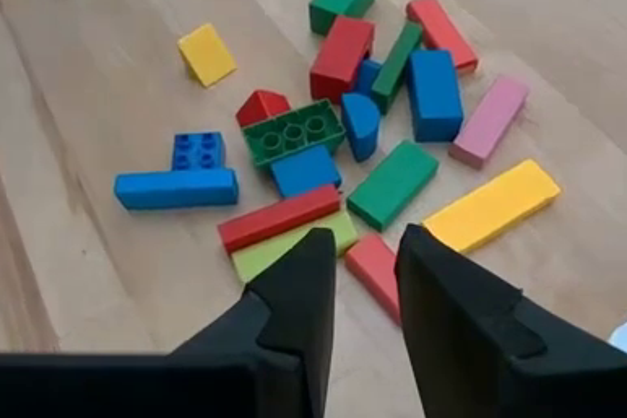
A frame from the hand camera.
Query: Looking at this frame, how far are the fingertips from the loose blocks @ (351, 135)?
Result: About 244 mm
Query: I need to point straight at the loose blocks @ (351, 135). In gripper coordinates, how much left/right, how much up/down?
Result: Right 9 mm and down 57 mm
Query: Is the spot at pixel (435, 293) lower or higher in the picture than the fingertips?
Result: Lower
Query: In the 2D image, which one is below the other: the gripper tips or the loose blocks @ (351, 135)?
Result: The gripper tips
